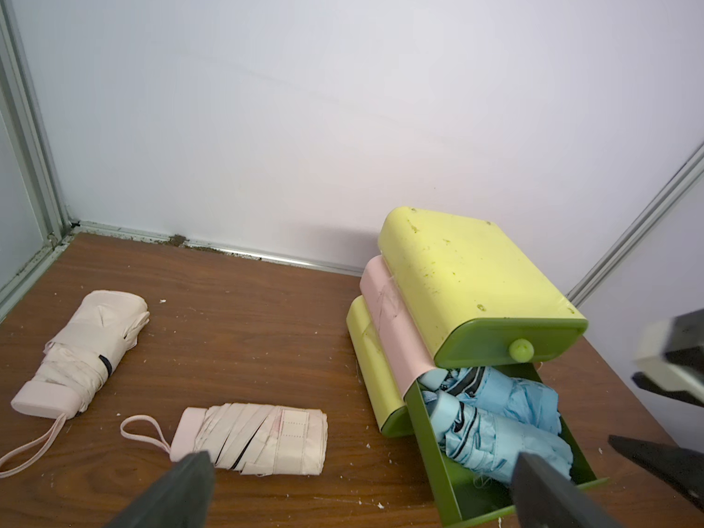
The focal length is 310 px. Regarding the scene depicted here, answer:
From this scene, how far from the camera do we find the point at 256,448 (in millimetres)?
314

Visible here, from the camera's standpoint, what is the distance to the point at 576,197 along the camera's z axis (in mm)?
697

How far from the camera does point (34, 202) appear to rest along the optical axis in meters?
0.492

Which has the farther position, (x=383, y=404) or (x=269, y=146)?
(x=269, y=146)

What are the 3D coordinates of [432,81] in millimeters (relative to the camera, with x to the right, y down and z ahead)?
(130, -274, 523)

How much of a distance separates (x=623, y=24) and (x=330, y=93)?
1.556ft

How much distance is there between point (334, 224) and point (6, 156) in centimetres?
49.0

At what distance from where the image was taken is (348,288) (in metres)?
0.629

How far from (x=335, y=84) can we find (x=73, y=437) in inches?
20.98

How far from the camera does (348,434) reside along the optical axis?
39.7 cm

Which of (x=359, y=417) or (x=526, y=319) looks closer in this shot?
(x=526, y=319)

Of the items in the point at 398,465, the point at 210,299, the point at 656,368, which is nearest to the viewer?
the point at 656,368

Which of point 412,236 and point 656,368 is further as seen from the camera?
point 412,236

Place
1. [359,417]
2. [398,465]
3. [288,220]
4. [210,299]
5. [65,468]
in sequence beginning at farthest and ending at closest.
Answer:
[288,220], [210,299], [359,417], [398,465], [65,468]

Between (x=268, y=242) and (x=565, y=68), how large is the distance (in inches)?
23.79

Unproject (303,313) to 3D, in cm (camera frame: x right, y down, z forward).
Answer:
(-8.4, 8.2, 53.9)

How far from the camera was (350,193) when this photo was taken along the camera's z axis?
2.029 feet

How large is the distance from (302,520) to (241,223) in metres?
0.475

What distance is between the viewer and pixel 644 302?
2.326 ft

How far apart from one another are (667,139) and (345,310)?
72.9cm

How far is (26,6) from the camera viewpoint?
0.414m

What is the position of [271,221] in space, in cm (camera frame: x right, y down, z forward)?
(-16.1, -7.6, 62.7)

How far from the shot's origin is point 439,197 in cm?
65.0
